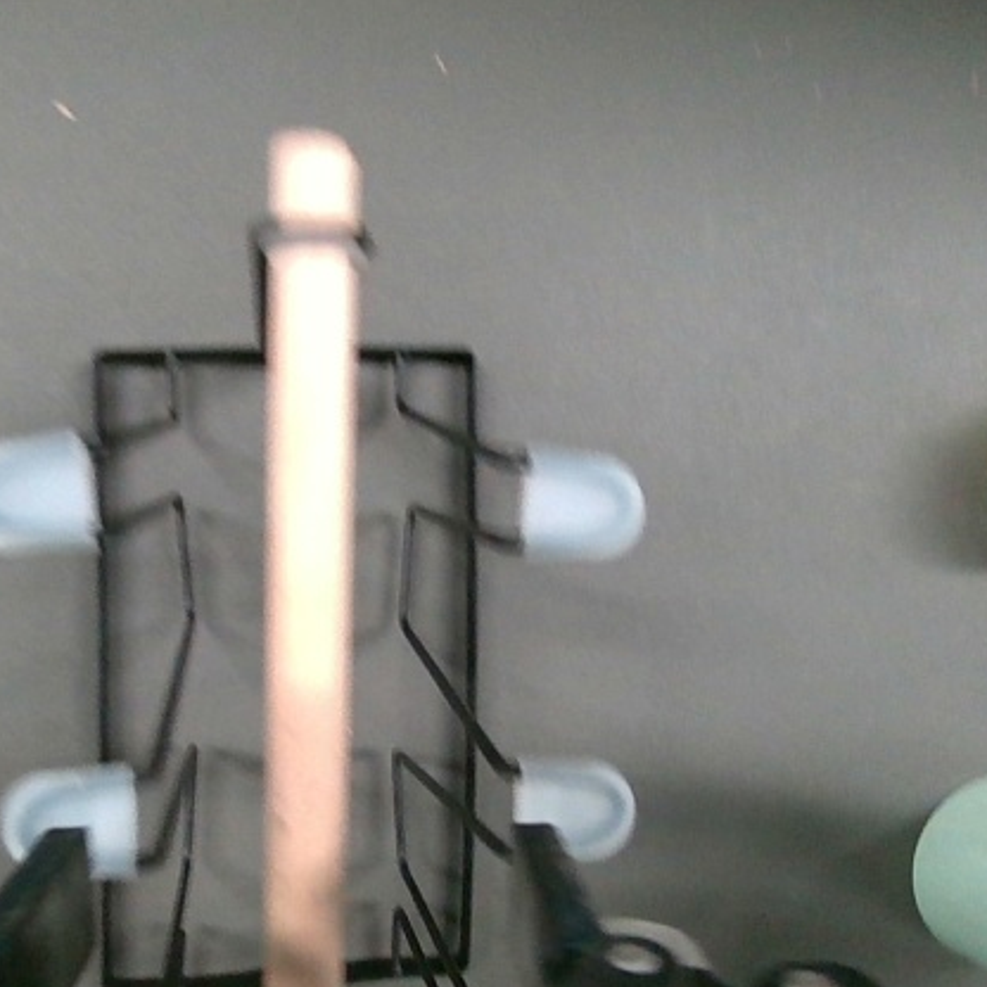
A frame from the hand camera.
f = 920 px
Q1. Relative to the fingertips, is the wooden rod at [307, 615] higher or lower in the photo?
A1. higher

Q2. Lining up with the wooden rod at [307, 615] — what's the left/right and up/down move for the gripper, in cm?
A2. 0.1 cm to the right, then 5.1 cm up

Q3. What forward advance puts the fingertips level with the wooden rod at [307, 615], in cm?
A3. 0.6 cm

